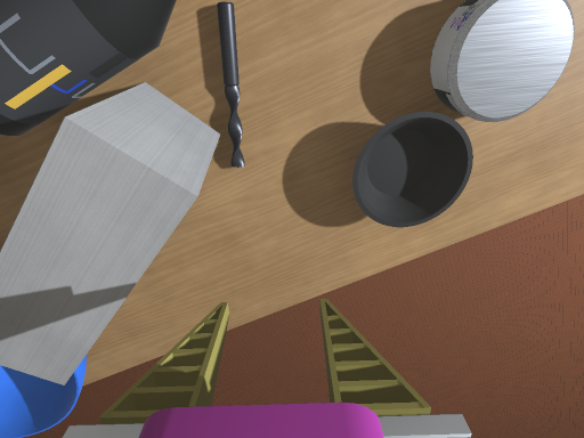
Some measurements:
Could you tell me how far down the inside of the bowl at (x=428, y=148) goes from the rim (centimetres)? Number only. 2.4
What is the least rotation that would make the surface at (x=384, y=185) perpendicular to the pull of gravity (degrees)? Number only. 1
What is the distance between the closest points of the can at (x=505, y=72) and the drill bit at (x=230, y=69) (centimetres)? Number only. 14.0
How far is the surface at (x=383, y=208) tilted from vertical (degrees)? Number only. 32
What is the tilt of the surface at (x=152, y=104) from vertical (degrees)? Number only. 0
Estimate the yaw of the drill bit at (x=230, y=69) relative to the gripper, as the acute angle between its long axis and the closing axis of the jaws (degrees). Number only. 88
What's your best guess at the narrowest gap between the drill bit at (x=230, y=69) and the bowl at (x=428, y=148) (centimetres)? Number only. 8.6
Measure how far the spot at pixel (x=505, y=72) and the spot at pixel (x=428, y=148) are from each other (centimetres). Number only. 7.2
